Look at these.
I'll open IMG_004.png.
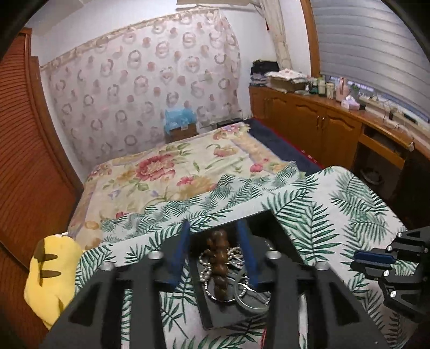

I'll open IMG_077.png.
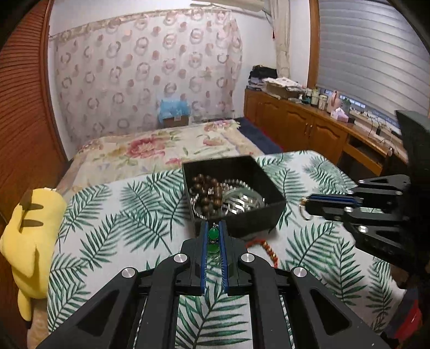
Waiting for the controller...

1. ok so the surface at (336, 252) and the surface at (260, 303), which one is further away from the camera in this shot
the surface at (336, 252)
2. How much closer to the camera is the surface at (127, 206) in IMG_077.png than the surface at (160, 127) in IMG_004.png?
155.0 cm
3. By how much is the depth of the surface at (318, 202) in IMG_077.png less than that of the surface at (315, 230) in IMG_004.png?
9.6 cm
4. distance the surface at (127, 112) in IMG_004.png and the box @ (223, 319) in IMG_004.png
196.9 cm
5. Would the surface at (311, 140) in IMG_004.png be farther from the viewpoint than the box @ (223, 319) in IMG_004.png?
yes
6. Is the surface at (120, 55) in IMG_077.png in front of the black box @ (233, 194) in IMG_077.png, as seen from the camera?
no
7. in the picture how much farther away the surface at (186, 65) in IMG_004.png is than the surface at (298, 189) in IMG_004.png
118.7 cm
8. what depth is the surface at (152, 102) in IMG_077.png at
178.3 cm
